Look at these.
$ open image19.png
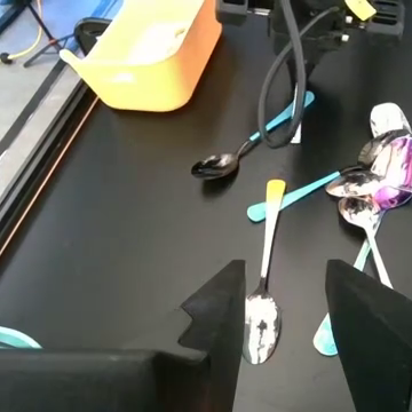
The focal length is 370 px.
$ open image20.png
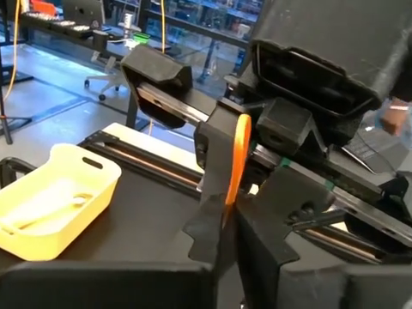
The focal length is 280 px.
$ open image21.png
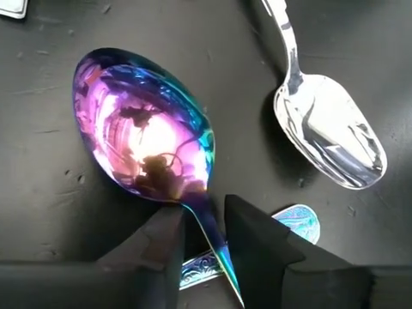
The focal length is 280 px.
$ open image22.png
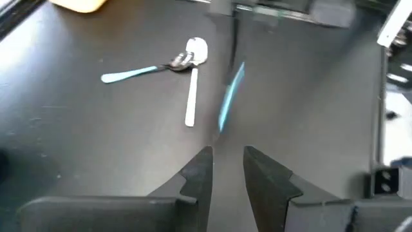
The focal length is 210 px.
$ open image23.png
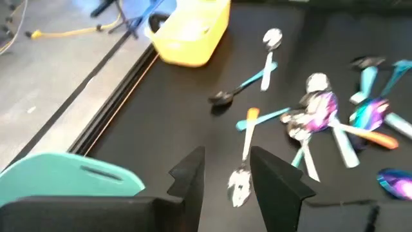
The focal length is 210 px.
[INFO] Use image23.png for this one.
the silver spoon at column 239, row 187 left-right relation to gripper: right
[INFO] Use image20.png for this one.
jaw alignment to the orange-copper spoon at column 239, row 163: right 0.4 cm, up 2.0 cm
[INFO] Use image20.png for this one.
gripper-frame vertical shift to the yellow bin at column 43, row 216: down 19.1 cm
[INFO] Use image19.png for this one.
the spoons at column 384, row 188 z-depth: 32.7 cm
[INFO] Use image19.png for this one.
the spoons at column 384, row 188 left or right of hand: right
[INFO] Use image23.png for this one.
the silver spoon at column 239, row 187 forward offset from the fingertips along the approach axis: 15.7 cm
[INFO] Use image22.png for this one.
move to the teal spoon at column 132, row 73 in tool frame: left 14.9 cm, up 0.3 cm, forward 28.7 cm
